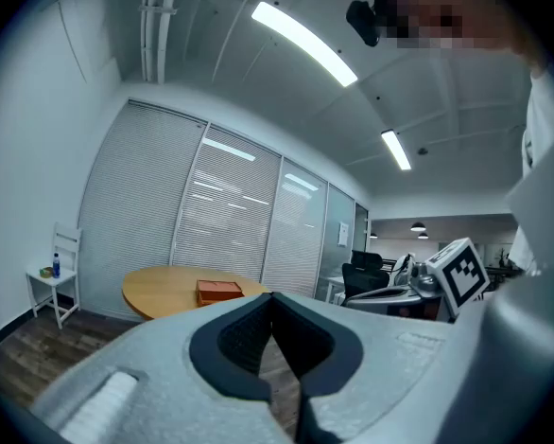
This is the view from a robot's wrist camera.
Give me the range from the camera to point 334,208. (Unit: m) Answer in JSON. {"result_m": 2.75}
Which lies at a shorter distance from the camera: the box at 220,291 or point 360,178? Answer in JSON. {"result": "box at 220,291"}
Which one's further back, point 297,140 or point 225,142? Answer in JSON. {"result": "point 297,140"}
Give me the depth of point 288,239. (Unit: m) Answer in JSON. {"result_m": 2.10}
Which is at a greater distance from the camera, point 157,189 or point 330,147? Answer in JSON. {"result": "point 330,147"}
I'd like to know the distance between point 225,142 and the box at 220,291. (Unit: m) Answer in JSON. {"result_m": 1.68}
